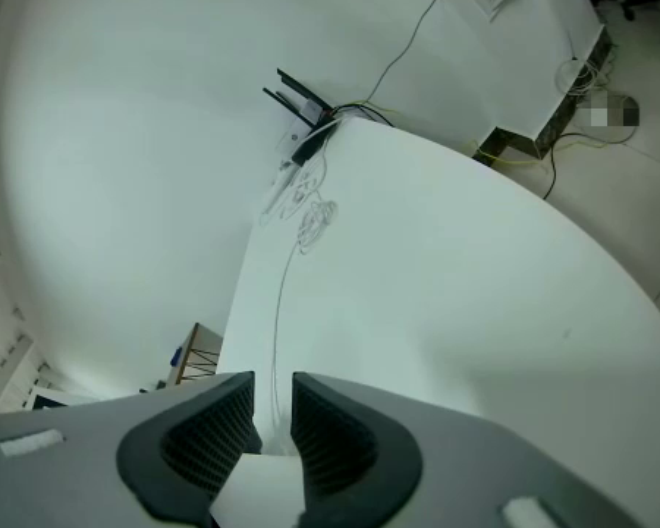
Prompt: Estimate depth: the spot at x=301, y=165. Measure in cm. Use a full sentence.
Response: The spot at x=301, y=165 sits 62.3 cm from the camera.

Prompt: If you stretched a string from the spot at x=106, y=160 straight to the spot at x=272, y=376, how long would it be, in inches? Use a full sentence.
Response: As the crow flies, the spot at x=106, y=160 to the spot at x=272, y=376 is 43.3 in.

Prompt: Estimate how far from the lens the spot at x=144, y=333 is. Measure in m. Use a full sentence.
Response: Relative to the camera, the spot at x=144, y=333 sits at a depth of 1.255 m.

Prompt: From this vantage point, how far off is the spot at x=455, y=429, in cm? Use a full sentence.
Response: From where the picture was taken, the spot at x=455, y=429 is about 5.9 cm away.

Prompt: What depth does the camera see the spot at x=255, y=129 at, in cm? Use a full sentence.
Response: From the lens, the spot at x=255, y=129 is about 71.5 cm away.

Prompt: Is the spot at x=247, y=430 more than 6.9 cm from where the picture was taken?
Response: Yes.

